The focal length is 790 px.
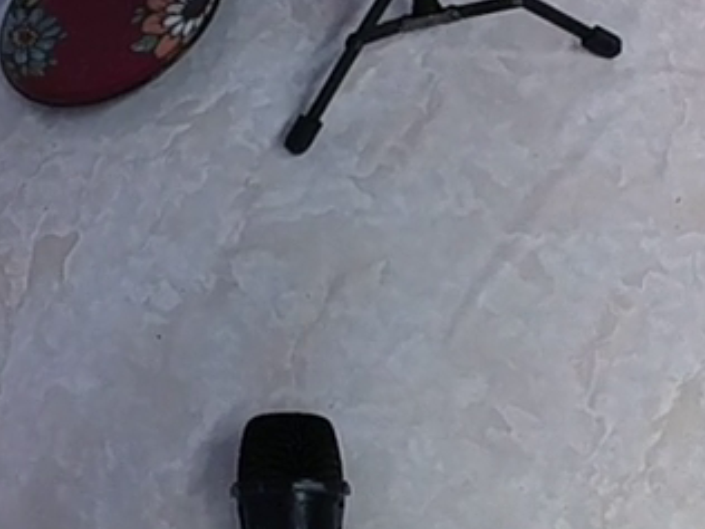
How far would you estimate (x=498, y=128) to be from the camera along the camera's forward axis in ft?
1.355

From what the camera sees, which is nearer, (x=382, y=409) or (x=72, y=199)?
(x=382, y=409)

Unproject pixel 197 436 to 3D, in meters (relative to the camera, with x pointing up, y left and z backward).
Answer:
(-0.084, 0.076, -0.375)

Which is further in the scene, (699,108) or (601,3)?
(601,3)

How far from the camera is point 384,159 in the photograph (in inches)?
16.38

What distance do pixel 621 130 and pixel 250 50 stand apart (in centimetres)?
22.1

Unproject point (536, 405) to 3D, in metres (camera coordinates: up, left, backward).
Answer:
(-0.066, -0.084, -0.354)

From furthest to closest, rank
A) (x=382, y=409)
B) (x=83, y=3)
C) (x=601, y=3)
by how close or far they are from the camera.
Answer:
(x=83, y=3) > (x=601, y=3) > (x=382, y=409)

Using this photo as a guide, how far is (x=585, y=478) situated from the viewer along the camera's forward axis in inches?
13.26

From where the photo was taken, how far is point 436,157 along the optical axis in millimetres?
412

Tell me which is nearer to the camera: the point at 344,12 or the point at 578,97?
the point at 578,97

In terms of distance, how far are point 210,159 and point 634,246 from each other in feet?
0.763

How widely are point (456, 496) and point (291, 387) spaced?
0.094m

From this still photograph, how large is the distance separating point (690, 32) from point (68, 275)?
0.383 metres

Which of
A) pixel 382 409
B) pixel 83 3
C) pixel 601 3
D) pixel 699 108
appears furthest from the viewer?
pixel 83 3

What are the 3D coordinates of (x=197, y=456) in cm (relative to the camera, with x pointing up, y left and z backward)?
(-9.3, 7.5, -37.1)

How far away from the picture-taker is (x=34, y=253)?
1.408ft

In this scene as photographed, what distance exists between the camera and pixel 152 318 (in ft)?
1.320

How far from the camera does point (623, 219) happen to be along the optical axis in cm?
38.1

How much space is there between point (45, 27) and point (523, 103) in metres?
0.317

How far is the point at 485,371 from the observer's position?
0.364 meters

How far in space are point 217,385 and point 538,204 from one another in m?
0.184

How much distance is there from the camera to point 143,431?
37.9cm
